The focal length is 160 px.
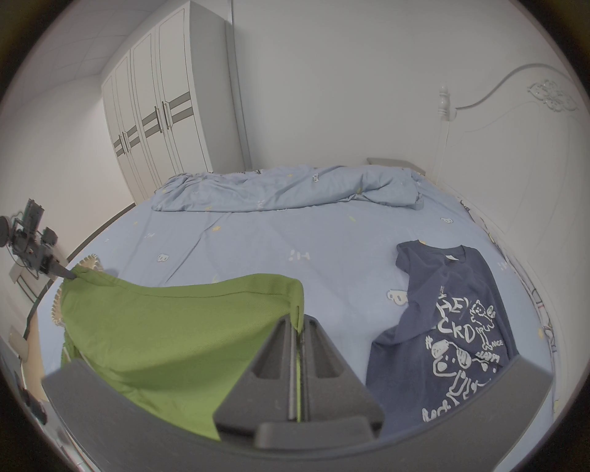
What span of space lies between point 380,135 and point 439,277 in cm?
137.0

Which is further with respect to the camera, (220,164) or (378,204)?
(220,164)

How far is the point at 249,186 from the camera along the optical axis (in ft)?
2.067

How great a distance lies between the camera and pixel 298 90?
103.3cm

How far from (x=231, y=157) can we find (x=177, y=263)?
1.241 metres

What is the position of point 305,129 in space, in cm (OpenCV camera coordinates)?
(9.4, -92.8, 123.0)

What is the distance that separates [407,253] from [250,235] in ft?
1.321

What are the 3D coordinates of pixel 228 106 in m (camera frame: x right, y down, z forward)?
(-0.585, -1.143, 1.105)

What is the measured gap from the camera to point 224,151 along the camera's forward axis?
1.192 meters

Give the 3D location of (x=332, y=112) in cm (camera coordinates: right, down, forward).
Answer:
(31.4, -102.5, 109.7)

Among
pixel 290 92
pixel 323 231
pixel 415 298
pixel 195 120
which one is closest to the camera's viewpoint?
pixel 415 298

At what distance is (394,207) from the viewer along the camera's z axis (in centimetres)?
51.6

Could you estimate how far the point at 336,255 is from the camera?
357 mm

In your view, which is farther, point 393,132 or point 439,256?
point 393,132

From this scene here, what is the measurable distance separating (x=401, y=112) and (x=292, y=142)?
0.994 m

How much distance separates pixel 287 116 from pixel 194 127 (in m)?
0.768

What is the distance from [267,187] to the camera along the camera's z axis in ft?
1.974

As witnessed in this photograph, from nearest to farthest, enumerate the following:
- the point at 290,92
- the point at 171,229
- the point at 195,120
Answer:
the point at 171,229, the point at 195,120, the point at 290,92

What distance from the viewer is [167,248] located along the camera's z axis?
425 millimetres

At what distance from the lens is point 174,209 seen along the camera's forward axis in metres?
0.645

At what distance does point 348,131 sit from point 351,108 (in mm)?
201

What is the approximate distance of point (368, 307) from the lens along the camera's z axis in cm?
24.7

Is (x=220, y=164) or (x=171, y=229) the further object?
(x=220, y=164)
